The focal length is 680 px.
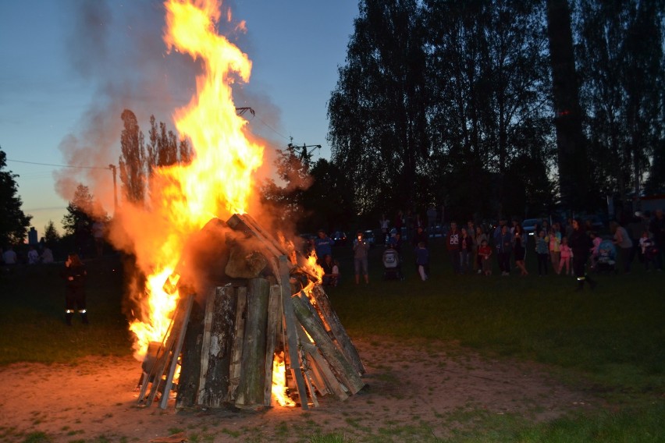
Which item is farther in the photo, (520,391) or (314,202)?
(314,202)

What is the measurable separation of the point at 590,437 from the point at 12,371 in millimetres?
9029

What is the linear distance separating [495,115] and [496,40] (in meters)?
3.79

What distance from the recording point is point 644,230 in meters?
23.0

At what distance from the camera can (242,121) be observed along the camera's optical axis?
34.9 feet

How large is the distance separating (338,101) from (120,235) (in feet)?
92.8

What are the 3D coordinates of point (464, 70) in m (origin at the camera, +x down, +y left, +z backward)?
(-7.83, -6.82, -35.28)

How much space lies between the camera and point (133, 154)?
2386 cm

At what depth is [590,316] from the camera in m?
13.8

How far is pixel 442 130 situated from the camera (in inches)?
1399

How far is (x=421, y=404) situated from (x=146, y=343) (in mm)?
4729

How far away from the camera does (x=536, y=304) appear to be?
15.9 metres

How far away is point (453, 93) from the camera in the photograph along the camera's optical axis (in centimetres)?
3559

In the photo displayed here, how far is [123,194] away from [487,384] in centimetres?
1398

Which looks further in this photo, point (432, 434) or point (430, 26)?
point (430, 26)

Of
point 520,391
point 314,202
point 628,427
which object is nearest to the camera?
point 628,427

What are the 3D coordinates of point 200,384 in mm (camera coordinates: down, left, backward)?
(1970, 1594, -8195)

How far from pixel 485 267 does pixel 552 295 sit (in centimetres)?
700

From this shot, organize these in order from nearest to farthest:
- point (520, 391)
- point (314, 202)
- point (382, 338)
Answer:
point (520, 391), point (382, 338), point (314, 202)

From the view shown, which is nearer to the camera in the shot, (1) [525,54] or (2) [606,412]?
(2) [606,412]

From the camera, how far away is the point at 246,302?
28.0 feet

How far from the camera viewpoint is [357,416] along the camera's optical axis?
24.9 feet

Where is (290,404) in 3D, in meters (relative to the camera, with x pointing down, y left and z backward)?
(2.24, 0.51, -8.31)
